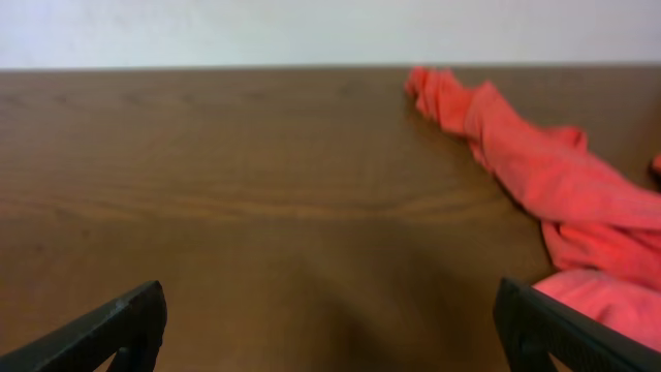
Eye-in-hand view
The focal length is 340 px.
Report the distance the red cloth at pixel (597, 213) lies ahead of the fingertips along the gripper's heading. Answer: Roughly 16.6 cm.
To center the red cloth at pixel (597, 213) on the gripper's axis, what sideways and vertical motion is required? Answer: 21.9 cm to the right, then 6.2 cm down.
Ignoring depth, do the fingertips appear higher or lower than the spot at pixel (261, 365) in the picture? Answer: Higher.
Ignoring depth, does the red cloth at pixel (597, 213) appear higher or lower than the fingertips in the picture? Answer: Higher.
